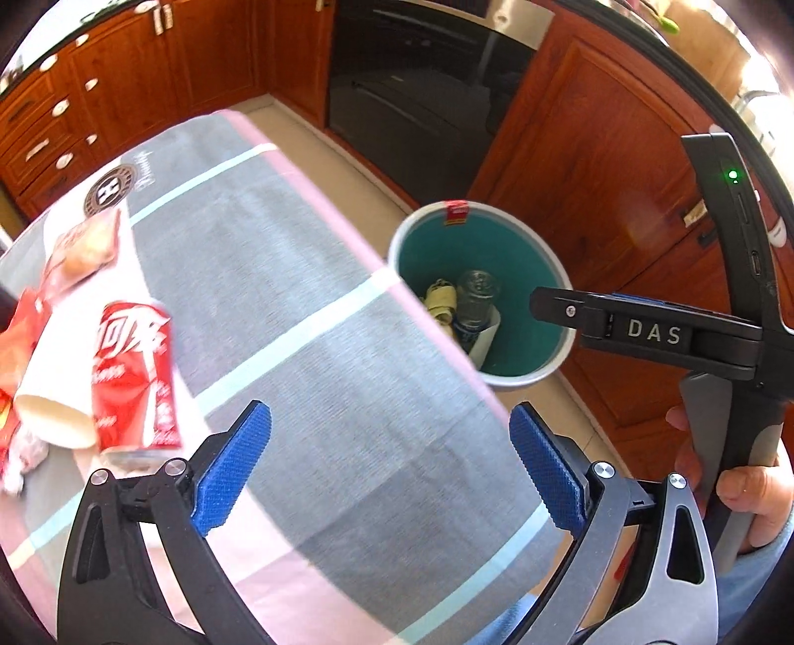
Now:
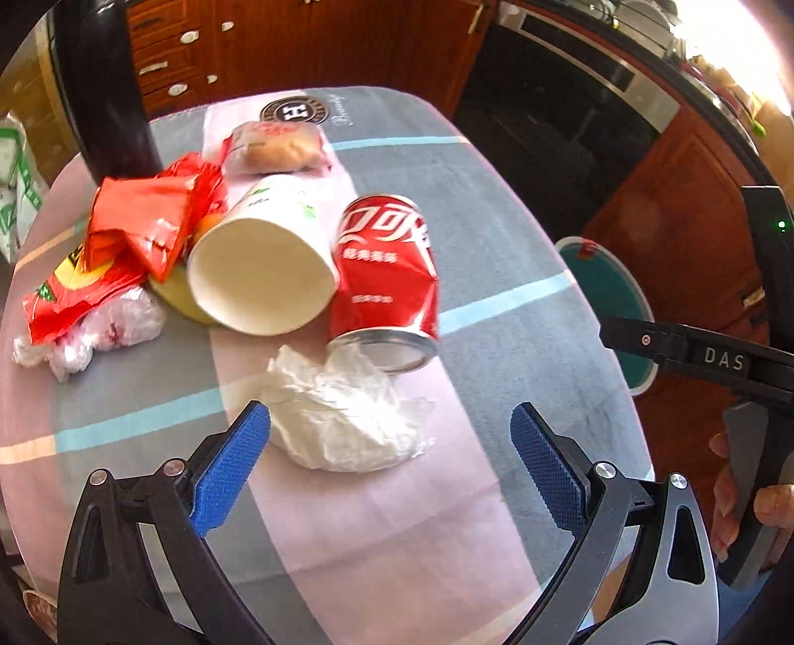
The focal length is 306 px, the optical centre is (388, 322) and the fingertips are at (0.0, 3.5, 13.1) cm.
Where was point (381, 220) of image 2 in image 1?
[107, 335]
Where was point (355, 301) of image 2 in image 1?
[97, 426]
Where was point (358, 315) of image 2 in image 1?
[100, 439]
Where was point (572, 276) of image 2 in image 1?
[394, 274]
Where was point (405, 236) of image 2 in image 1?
[126, 345]
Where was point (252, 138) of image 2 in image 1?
[57, 256]
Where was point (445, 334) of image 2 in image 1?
[213, 410]
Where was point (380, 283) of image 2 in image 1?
[110, 403]
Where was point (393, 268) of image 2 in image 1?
[118, 384]
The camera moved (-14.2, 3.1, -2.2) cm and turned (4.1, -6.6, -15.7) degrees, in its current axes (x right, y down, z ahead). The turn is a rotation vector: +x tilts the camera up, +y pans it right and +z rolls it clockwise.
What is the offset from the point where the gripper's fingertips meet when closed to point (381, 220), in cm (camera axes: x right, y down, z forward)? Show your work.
Same point in image 1: (107, 335)
Lens distortion: too large to triangulate
Depth by eye ≈ 16.2 cm
Right of the camera ≈ -0.4 cm
Down from the camera ≈ -5.6 cm
Offset = (right, down, depth) - fingertips = (-0.4, -5.6, 16.2) - (0.0, 3.5, 13.1) = (-0.4, -9.1, 3.1) cm
Would the fingertips close on that exact spot? no
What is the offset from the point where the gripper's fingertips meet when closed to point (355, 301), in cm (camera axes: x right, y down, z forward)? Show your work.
Same point in image 1: (97, 426)
Lens distortion: too large to triangulate
Depth by eye ≈ 14.0 cm
Right of the camera = (x - centre x) * depth / focal length = (355 - 388) * 14.0 / 306 = -1.5 cm
Down from the camera = (y - centre y) * depth / focal length = (301 - 322) * 14.0 / 306 = -1.0 cm
Offset = (right, down, depth) - fingertips = (-1.5, -1.0, 14.0) - (0.0, 3.5, 13.1) = (-1.5, -4.5, 0.9) cm
Would the fingertips close on that exact spot? no
